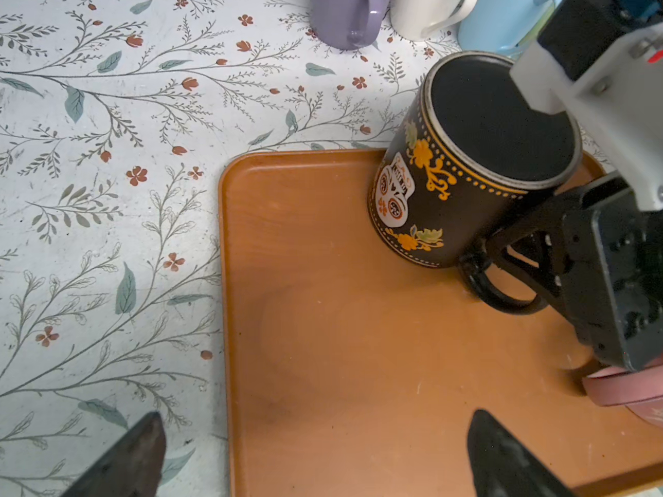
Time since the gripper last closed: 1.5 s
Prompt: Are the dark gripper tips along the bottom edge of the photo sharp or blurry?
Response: Blurry

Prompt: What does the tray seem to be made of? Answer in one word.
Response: Plastic

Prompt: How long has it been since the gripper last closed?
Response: It has been 1.5 seconds since the gripper last closed.

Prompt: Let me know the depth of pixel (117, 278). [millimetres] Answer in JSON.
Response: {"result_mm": 240}

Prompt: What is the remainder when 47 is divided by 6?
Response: The remainder is 5

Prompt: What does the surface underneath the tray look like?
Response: It is white with a printed pattern of leafy stems and small reddish flowers.

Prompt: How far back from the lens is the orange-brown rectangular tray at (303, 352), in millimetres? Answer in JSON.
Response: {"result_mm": 244}

